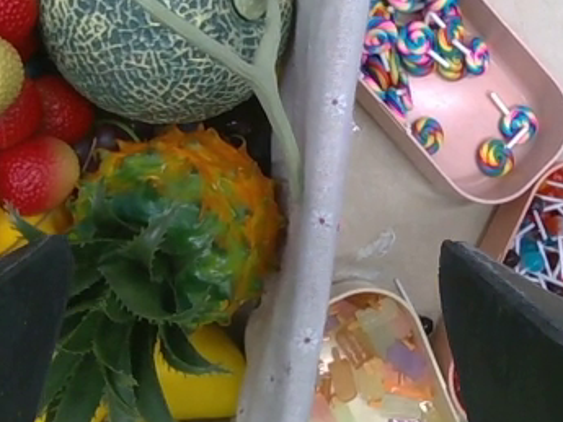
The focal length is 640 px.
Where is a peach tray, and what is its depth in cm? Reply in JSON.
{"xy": [464, 109], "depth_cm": 44.5}
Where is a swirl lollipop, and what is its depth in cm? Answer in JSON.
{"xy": [428, 131], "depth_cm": 43.4}
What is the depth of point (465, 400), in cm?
12.8
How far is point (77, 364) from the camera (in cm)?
22.5
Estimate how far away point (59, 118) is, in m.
0.308
